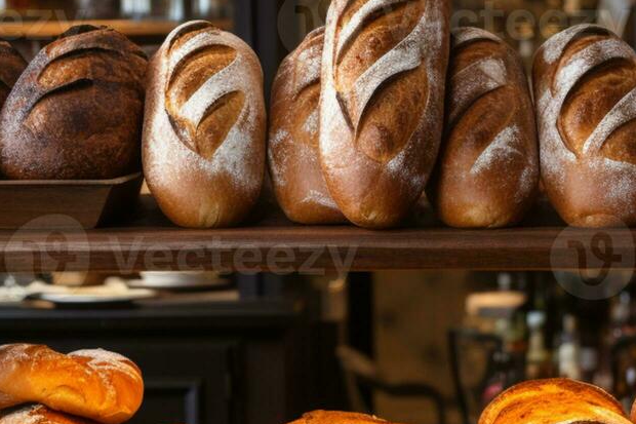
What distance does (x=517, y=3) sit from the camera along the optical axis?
16.7 feet

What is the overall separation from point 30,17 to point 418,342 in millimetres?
2373

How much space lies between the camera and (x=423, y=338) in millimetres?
5421

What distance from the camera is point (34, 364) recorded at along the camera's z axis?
154 cm

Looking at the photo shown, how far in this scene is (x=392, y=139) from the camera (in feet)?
4.08

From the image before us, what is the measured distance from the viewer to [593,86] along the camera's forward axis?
1319 mm

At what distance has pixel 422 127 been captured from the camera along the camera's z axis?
1.26 metres

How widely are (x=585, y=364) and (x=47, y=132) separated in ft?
9.54

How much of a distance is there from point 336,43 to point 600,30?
1.04 feet

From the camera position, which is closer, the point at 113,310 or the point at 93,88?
the point at 93,88

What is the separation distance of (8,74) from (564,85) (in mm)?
600

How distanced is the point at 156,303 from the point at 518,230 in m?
2.18

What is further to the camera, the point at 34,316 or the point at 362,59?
the point at 34,316

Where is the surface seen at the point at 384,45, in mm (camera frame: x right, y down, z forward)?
(67, -166, 1290)

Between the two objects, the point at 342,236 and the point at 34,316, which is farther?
the point at 34,316

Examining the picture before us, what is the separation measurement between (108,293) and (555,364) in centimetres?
147

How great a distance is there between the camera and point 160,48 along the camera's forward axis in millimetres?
1453

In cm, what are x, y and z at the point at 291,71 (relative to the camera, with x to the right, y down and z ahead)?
(-3, -15, 142)

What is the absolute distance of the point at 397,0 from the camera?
1312 mm

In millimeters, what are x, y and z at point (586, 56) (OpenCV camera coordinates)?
(283, -163, 1345)

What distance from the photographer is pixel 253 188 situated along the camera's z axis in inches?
52.2
